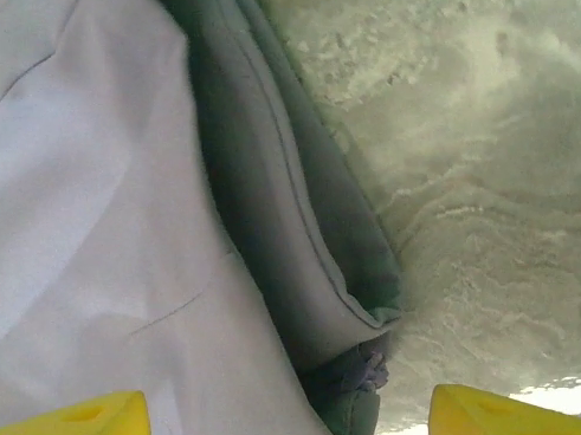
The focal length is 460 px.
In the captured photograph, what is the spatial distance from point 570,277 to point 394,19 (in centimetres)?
7.6

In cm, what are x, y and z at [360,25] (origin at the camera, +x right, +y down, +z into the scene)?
(1.8, -5.0, 12.2)

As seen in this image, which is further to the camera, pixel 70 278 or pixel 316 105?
pixel 70 278

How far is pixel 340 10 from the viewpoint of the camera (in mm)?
123

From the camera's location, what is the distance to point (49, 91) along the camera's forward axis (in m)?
0.16

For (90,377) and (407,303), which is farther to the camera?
(90,377)

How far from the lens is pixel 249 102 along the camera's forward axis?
0.414 feet

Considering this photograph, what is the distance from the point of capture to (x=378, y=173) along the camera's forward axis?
0.13 meters

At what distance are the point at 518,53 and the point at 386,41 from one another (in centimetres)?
3.1

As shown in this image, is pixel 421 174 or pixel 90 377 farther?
pixel 90 377

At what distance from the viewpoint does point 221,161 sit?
0.14 m

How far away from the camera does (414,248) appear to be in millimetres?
126

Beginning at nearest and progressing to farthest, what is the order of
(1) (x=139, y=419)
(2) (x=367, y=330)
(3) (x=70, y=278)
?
(1) (x=139, y=419) → (2) (x=367, y=330) → (3) (x=70, y=278)

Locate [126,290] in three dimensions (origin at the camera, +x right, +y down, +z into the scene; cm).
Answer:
(-6.2, 2.7, 17.1)

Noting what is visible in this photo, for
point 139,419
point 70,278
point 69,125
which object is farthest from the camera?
point 70,278

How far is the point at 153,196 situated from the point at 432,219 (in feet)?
0.28

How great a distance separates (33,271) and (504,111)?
0.19m

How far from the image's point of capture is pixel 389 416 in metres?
0.14

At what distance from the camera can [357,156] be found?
0.13m

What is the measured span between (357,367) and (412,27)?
0.09 m

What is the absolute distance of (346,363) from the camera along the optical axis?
124 millimetres

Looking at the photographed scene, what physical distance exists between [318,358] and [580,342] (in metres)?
0.07

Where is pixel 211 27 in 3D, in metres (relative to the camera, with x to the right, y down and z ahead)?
(-0.022, -0.053, 0.130)
